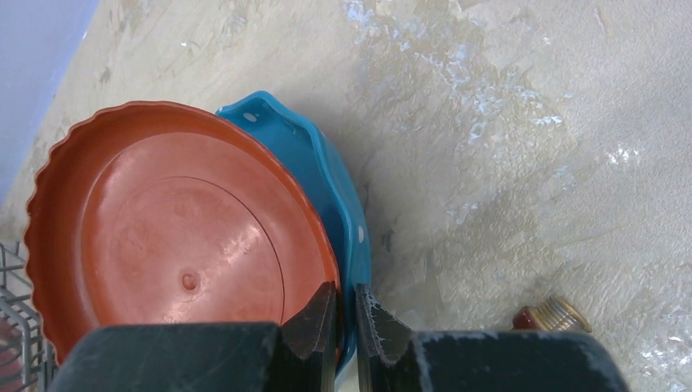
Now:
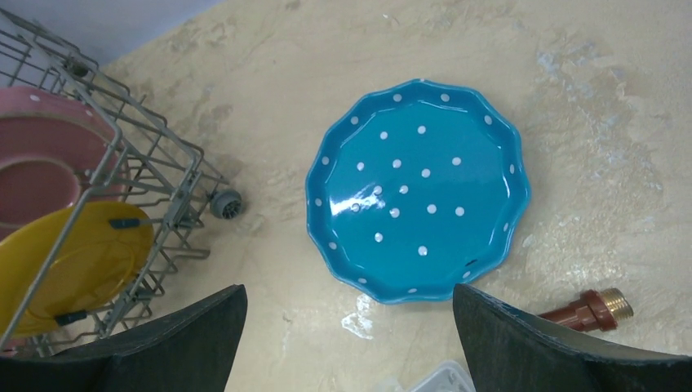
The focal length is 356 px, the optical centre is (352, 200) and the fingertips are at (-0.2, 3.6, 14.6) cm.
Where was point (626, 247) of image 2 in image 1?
[550, 223]
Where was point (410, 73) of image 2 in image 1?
[230, 99]
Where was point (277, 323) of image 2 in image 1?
out of view
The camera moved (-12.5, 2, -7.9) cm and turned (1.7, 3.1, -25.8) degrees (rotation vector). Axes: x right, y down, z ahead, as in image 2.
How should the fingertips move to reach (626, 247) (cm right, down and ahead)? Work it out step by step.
In image 1: (550, 223)
Lens distortion: small
Without the rotation = (550, 223) rotated by (-1.7, -3.1, 25.8) degrees = (496, 311)
Parallax in x = 496 − 626 = -130 px
Pixels from centre = 496 − 352 = 144 px
Depth = (focal length × move right − pixels from centre × move ahead) / parallax = (356 × (-12.5) − 144 × (-7.9)) / (-130) = (-4450 − (-1137.6)) / (-130) = -3312.4 / (-130) = 25.5 cm
Right of the camera ≈ 20.0 cm
Down from the camera ≈ 3.4 cm
Offset = (right, down, depth) − fingertips = (20.0, 3.4, 25.5) − (-0.2, 3.6, 14.6) = (20.2, -0.2, 10.9) cm
If I closed now, would that point be between the fingertips? no
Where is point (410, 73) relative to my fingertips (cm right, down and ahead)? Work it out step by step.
In image 1: (230, 99)
Lens distortion: small
Without the rotation = (230, 99) rotated by (-1.7, -3.1, 25.8) degrees = (265, 61)
Parallax in x = 265 − 410 = -145 px
Pixels from centre = 265 − 352 = -87 px
Depth = (focal length × move right − pixels from centre × move ahead) / parallax = (356 × (-12.5) − (-87) × (-7.9)) / (-145) = (-4450 − 687.3) / (-145) = -5137.3 / (-145) = 35.4 cm
Right of the camera ≈ 5.9 cm
Down from the camera ≈ -12.8 cm
Offset = (right, down, depth) − fingertips = (5.9, -12.8, 35.4) − (-0.2, 3.6, 14.6) = (6.1, -16.4, 20.8) cm
If I closed now, would that point be between the fingertips? no
